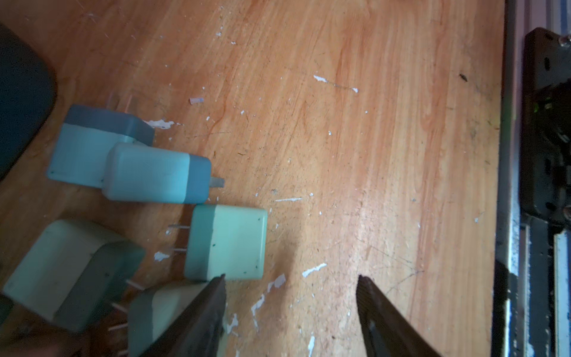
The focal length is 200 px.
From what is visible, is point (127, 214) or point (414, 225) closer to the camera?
point (127, 214)

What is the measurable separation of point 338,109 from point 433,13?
0.16m

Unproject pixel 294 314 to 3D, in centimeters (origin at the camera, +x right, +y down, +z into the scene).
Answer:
(0.4, 9.3, 13.9)

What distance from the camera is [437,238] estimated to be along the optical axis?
0.16 meters

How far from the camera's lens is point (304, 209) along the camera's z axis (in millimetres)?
155

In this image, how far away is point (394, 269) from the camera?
0.508ft

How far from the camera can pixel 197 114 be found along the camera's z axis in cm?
15.8

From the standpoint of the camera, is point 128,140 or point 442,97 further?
point 442,97

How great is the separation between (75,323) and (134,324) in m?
0.03

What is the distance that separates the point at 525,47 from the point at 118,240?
1.384 feet

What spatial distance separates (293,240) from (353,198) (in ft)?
0.19

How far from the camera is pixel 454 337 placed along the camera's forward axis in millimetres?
151

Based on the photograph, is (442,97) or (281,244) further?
(442,97)

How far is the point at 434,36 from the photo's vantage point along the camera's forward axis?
0.21 m

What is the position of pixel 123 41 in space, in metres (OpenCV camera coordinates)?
(-0.134, -0.099, 0.162)

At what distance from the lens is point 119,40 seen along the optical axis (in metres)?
0.16

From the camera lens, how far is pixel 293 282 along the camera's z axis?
0.14 m

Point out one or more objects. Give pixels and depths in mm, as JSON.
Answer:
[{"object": "green plug", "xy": [227, 242], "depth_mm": 118}]
